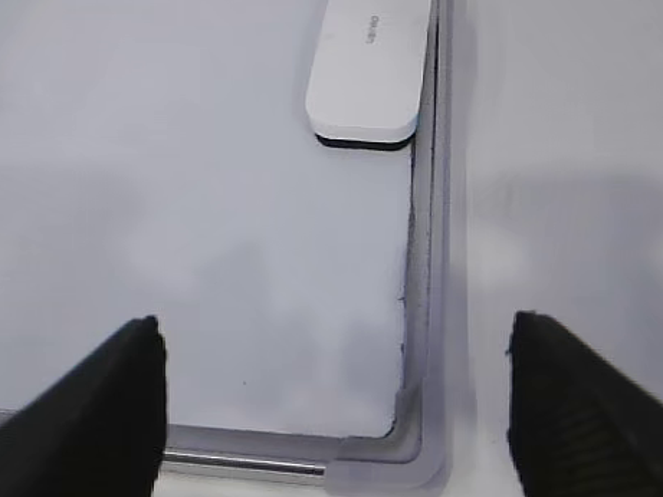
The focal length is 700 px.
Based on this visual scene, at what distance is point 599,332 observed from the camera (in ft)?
1.069

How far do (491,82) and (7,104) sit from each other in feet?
0.952

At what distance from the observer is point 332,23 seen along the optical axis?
40.5 centimetres

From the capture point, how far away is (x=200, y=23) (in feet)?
1.496

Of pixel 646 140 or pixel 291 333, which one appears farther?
pixel 646 140

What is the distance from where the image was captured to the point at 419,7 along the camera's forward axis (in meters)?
0.408

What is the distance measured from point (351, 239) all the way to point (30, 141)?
20.0cm

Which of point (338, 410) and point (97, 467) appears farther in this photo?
point (338, 410)

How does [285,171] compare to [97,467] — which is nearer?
[97,467]

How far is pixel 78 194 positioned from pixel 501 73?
0.829 ft

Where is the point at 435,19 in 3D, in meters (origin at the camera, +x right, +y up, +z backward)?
(0.065, 0.143, -0.434)

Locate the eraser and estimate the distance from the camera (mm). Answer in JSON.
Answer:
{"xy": [370, 62], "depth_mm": 386}

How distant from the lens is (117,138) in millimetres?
404

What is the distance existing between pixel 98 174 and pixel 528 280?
236 mm

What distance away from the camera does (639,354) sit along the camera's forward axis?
319 millimetres

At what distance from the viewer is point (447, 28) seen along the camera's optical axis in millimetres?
441

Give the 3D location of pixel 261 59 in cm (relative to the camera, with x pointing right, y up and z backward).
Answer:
(-4.4, 11.7, -43.3)

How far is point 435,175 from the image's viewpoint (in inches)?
14.59
